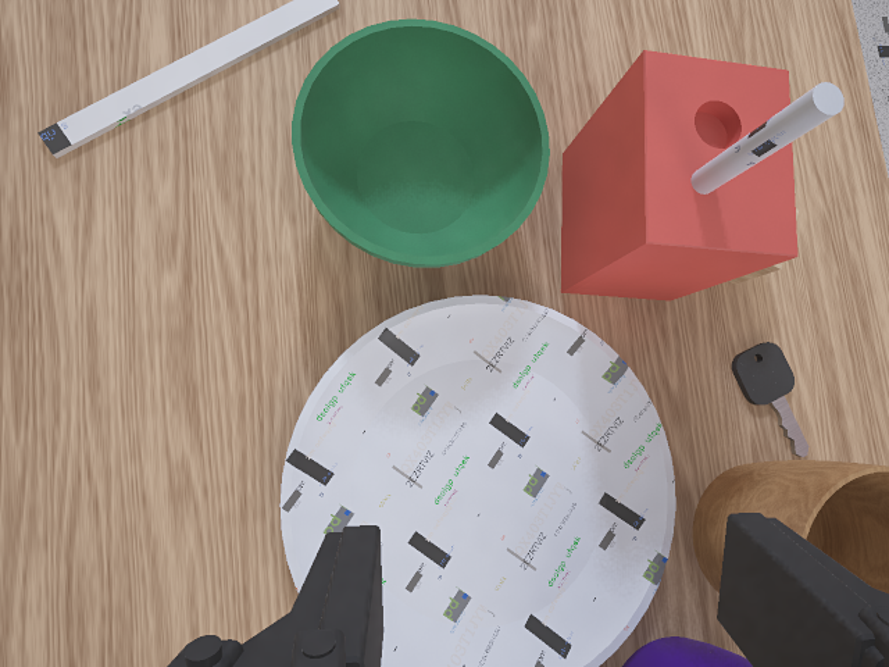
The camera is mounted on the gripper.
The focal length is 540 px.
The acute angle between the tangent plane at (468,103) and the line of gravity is 38°.
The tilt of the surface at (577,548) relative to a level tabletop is 0°.
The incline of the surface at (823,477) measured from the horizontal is 89°.
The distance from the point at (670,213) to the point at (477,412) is 10.6 cm.
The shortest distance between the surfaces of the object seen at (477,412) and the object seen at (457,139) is 1.5 cm.
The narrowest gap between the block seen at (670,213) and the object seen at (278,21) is 11.9 cm.
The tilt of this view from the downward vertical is 11°.
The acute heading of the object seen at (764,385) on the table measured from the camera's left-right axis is 66°.
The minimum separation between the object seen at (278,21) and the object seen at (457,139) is 4.4 cm.
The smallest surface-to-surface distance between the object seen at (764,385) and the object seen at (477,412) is 5.0 cm.
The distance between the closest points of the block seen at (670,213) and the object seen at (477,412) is 1.3 cm.
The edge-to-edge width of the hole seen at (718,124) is 1.7 cm.
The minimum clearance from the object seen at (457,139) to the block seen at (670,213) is 1.9 cm.
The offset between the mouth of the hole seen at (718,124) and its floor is 0.7 cm.
